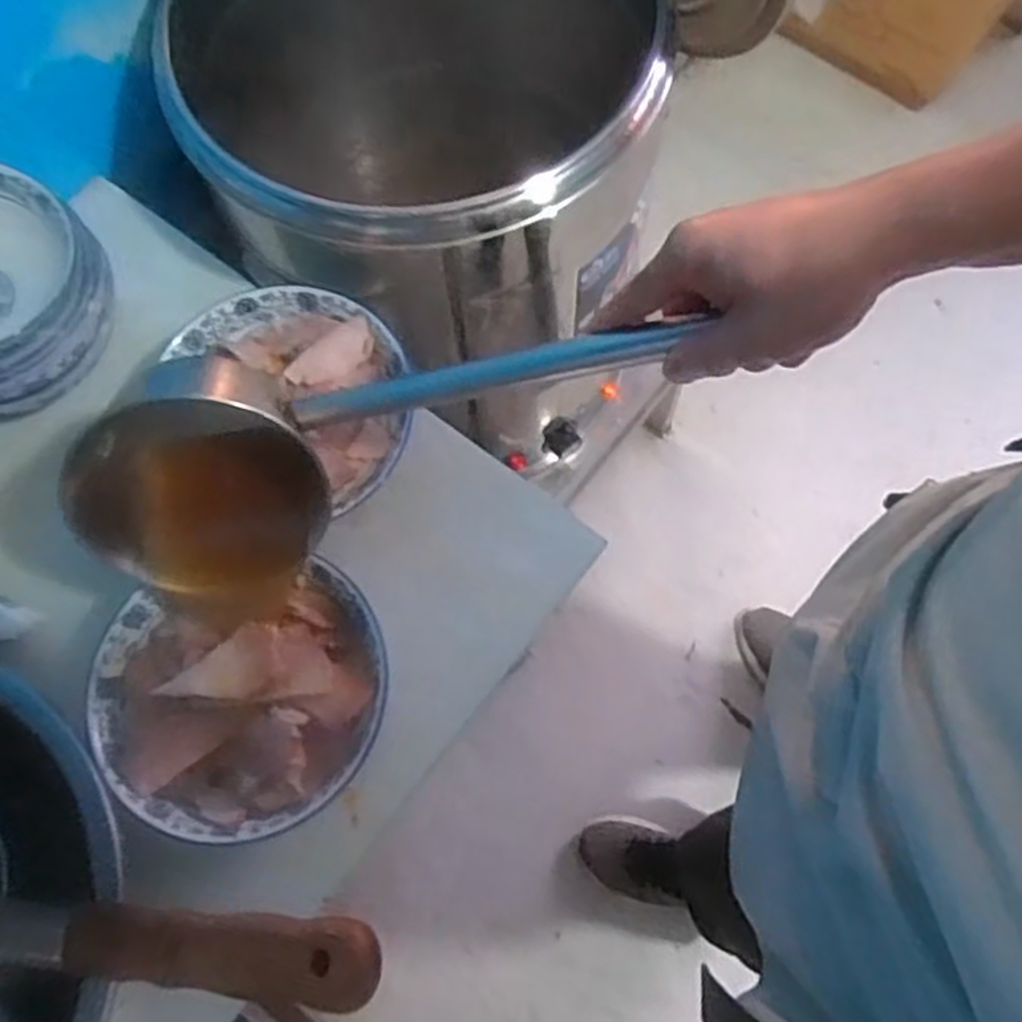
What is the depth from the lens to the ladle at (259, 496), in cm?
55.8
